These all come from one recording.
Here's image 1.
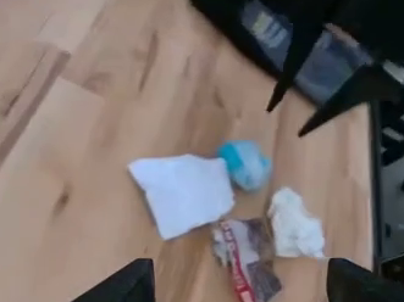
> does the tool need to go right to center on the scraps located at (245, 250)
Yes
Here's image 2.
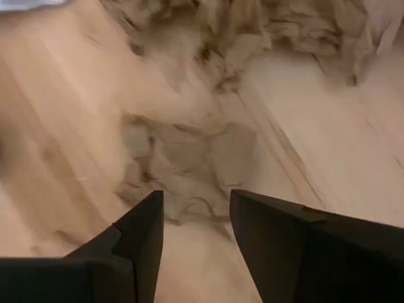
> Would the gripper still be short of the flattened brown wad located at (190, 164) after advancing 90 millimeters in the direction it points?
No
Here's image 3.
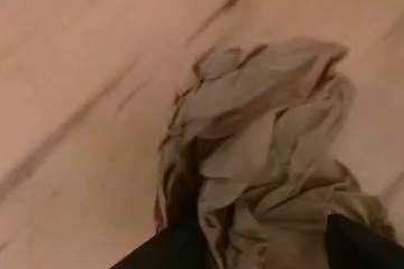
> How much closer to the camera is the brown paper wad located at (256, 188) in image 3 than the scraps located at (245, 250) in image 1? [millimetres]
232 millimeters
